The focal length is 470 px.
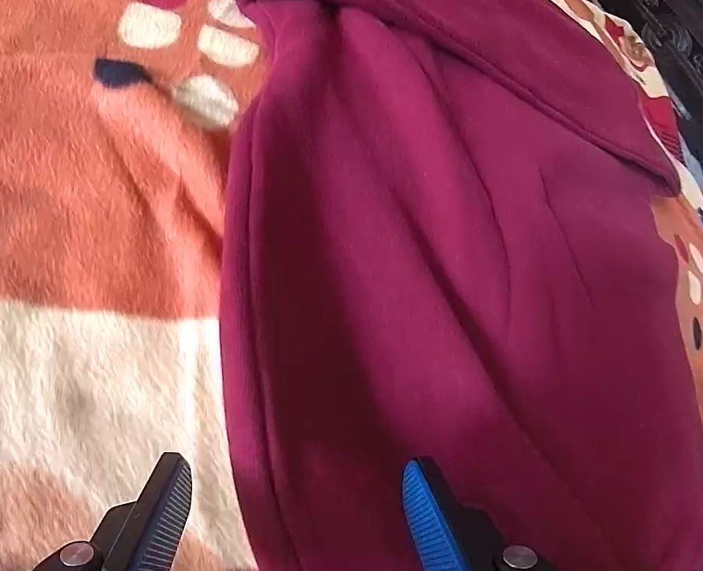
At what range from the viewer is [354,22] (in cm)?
24.4

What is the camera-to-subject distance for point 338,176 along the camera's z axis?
0.632ft

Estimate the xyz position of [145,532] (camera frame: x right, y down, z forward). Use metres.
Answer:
(-0.039, 0.046, 0.074)

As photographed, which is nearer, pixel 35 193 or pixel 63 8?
pixel 35 193

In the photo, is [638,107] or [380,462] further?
[638,107]

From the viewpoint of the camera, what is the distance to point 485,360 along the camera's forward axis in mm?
189

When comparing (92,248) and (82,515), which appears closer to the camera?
(82,515)

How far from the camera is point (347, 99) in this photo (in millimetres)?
217

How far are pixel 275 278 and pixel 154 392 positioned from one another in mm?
54

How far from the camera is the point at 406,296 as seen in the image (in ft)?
0.59

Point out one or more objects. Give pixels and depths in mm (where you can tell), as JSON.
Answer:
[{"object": "maroon fleece garment", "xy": [454, 237], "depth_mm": 210}, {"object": "dark carved headboard", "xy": [697, 62]}]

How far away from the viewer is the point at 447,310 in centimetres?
18.4

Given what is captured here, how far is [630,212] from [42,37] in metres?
0.39

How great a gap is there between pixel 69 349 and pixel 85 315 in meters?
0.01

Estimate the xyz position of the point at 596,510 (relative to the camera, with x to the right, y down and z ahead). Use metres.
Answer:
(0.125, 0.104, 0.190)

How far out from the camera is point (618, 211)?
305 millimetres

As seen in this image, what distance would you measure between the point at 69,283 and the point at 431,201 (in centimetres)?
15.6

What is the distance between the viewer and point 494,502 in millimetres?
154
